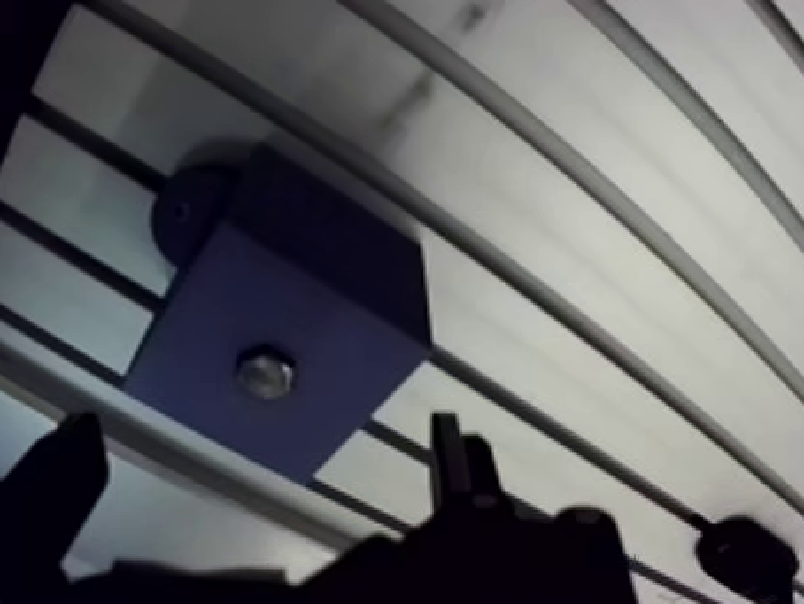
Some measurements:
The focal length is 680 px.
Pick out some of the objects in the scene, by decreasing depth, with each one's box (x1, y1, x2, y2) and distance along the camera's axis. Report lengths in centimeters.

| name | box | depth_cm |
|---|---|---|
| black plastic part | [151, 165, 239, 269] | 24.0 |
| metal bolt | [236, 345, 296, 400] | 20.8 |
| blue box | [126, 147, 432, 482] | 19.0 |

